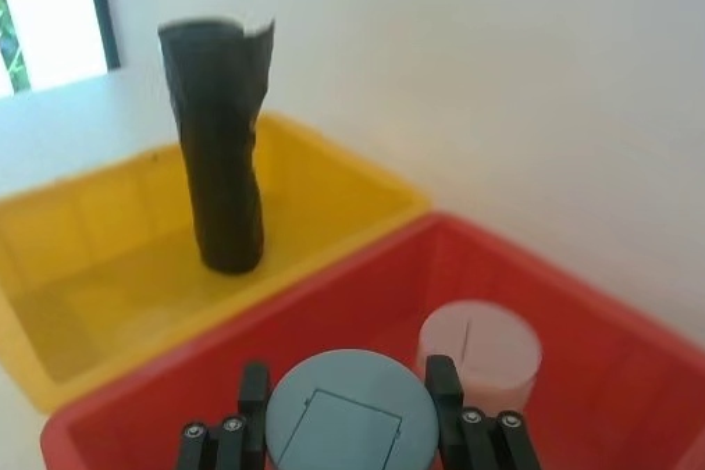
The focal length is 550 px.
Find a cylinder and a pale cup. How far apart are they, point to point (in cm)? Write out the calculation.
Cylinder: at (341, 422), depth ≈ 15.0 cm
Pale cup: at (474, 348), depth ≈ 22.6 cm
Gap across the image ≈ 5.8 cm
Depth gap = 22.6 - 15.0 = 7.6 cm
Total distance = √(gap across the image² + depth gap²) = √(5.8² + 7.6²) = 9.6 cm
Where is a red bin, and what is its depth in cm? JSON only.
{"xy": [629, 409], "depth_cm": 26.7}
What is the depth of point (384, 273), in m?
0.310
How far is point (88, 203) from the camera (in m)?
0.365
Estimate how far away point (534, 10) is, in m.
0.317
